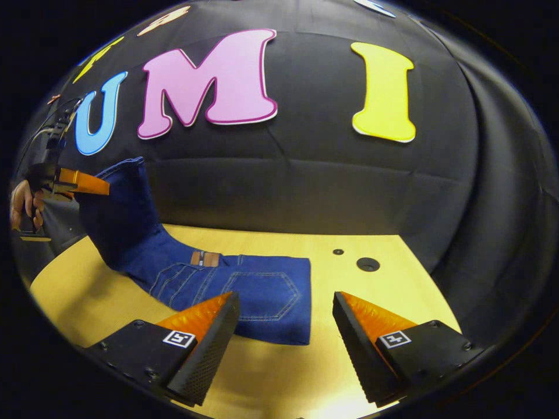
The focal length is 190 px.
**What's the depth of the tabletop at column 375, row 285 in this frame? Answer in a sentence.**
The distance from the camera to the tabletop at column 375, row 285 is 298 millimeters.

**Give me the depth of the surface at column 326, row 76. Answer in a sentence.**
The surface at column 326, row 76 is at a depth of 275 millimeters.

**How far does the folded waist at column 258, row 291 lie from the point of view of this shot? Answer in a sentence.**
The distance between the lens and the folded waist at column 258, row 291 is 267 millimeters.

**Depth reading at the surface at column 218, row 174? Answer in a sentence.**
The surface at column 218, row 174 is at a depth of 421 millimeters.

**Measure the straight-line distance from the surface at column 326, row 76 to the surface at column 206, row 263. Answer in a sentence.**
The actual distance between the surface at column 326, row 76 and the surface at column 206, row 263 is close to 504 millimeters.

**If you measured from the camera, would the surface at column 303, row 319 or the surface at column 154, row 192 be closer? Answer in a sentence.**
Between the surface at column 303, row 319 and the surface at column 154, row 192, the one closer to the camera is the surface at column 303, row 319.

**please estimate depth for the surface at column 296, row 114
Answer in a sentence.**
Seen from the camera, the surface at column 296, row 114 lies at a depth of 327 millimeters.

